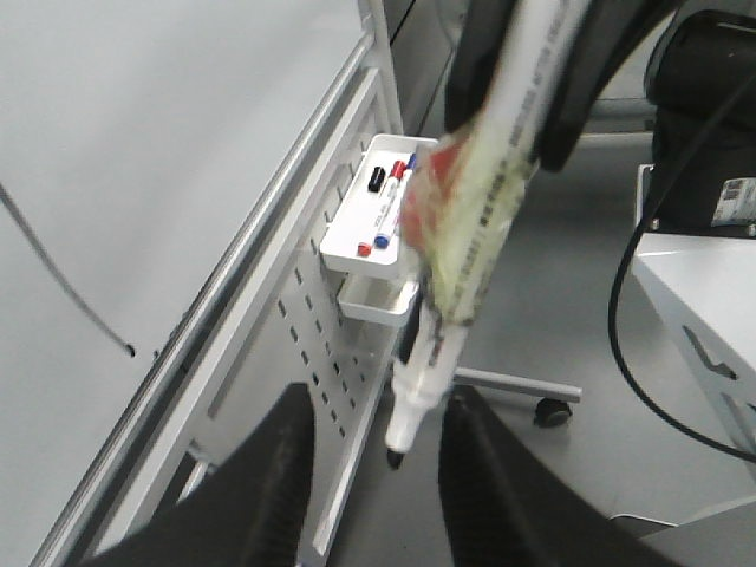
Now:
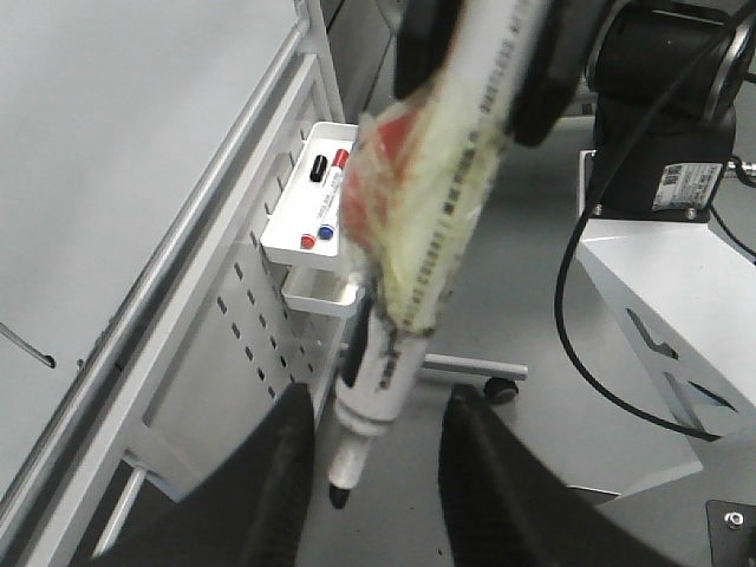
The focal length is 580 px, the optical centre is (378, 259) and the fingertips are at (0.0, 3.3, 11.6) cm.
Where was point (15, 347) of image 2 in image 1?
[102, 335]
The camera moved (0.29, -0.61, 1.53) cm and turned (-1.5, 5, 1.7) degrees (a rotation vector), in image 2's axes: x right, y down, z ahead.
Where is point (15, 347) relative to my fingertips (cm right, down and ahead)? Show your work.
In image 1: (102, 335)
Lens distortion: small, but the parallax is too slight for a reliable depth
Depth by eye ≈ 30.1 cm
Right of the camera ≈ -18.6 cm
Down from the camera ≈ 4.5 cm
From the fingertips = (right, down, depth) − fingertips = (-18.6, 4.5, 30.1) − (0.0, 3.3, 11.6) = (-18.6, 1.2, 18.5) cm
Would closing now pinch that exact spot? no
